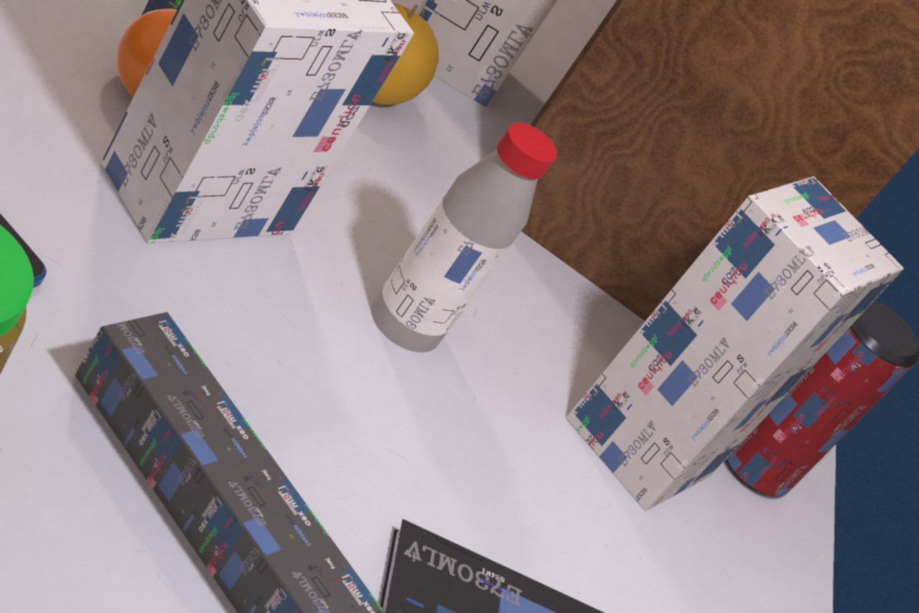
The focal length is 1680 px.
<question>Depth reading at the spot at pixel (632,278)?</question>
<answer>That's 1.100 meters.</answer>
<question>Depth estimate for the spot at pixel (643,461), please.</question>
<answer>I'd estimate 0.967 meters.</answer>
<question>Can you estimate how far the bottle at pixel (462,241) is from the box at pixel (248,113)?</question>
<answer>Estimated: 0.136 meters.</answer>
